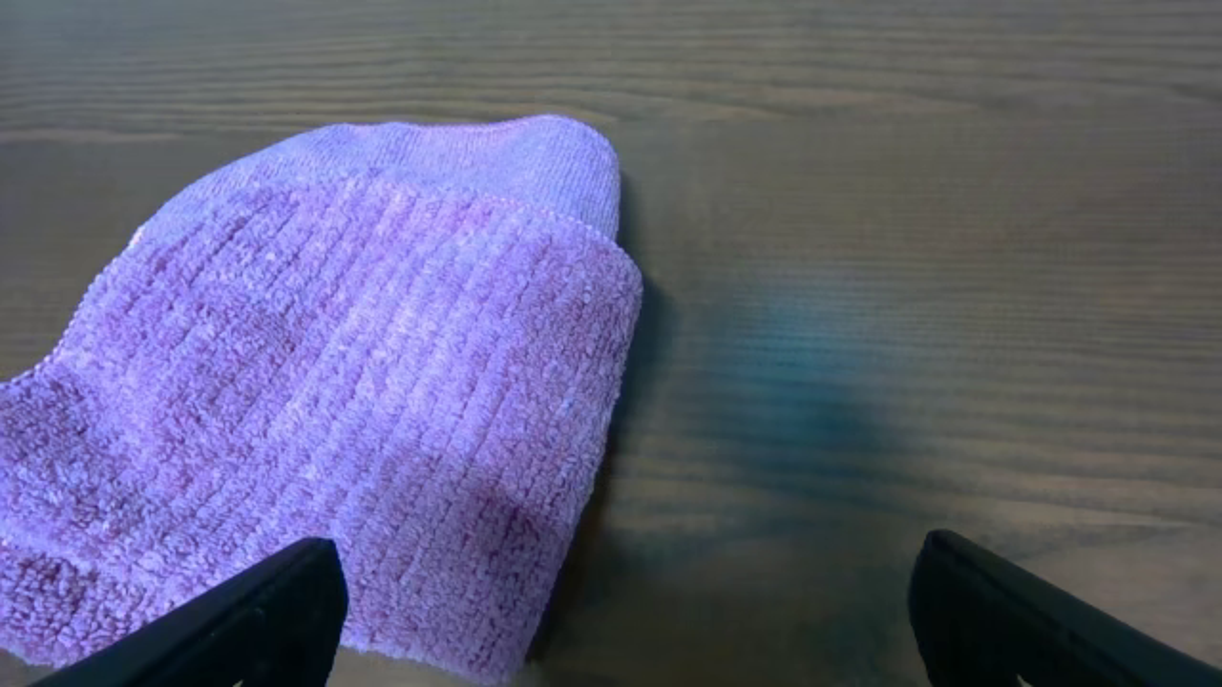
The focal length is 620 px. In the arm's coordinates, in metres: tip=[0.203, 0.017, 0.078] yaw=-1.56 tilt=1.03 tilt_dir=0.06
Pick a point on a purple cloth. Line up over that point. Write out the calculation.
Purple cloth: at (333, 369)
Going straight down, the gripper lands at: (636, 640)
Offset right in the picture: about -0.076 m
Offset up in the picture: about 0.058 m
Picture right, in the arm's axes = (cos(yaw), sin(yaw)) = (cos(-1.56), sin(-1.56)) = (0.011, -1.000)
Picture up, in the arm's axes = (-sin(yaw), cos(yaw)) = (1.000, 0.011)
Move = offset right * picture right + offset up * picture up = -0.076 * (0.011, -1.000) + 0.058 * (1.000, 0.011) = (0.057, 0.077) m
New position = tip + move = (0.203, 0.017) + (0.057, 0.077) = (0.260, 0.094) m
Length of the move = sqrt(0.057^2 + 0.077^2) = 0.096 m
Lined up before moving (within 0.02 m)? 0.096 >= 0.02, so no
